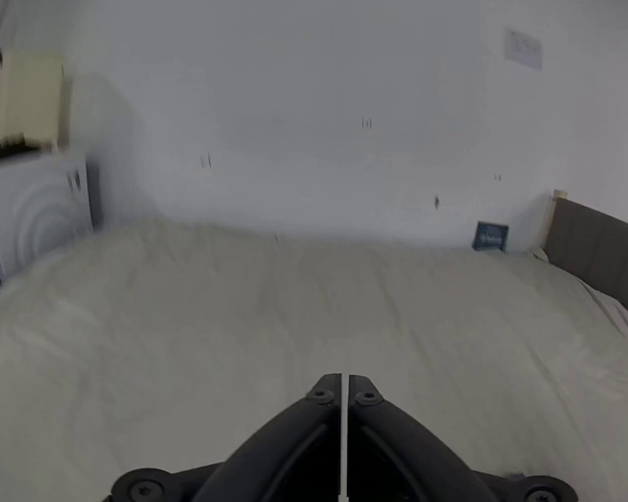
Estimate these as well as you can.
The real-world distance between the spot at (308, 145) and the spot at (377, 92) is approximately 34.4 centimetres.
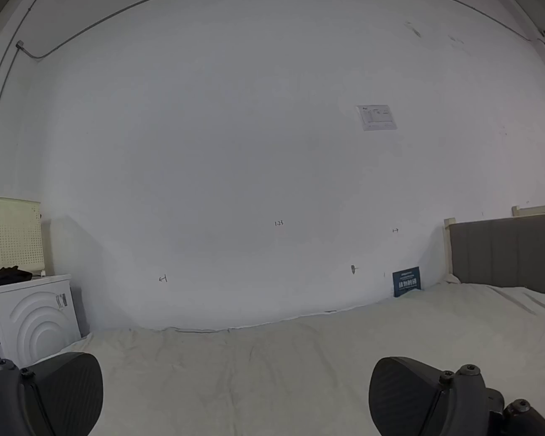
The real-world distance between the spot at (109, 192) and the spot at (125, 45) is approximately 123.4 centimetres.
